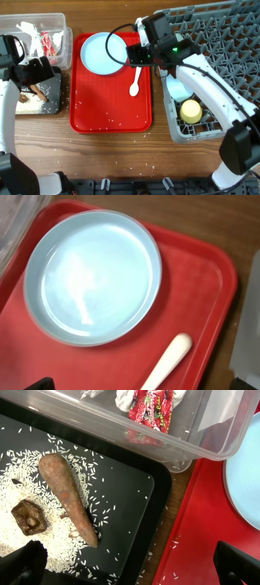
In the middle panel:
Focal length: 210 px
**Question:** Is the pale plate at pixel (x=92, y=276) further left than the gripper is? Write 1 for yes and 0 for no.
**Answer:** 1

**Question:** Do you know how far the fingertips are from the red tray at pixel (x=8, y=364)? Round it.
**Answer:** approximately 27cm

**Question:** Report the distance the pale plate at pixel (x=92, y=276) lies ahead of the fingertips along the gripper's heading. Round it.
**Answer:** approximately 21cm

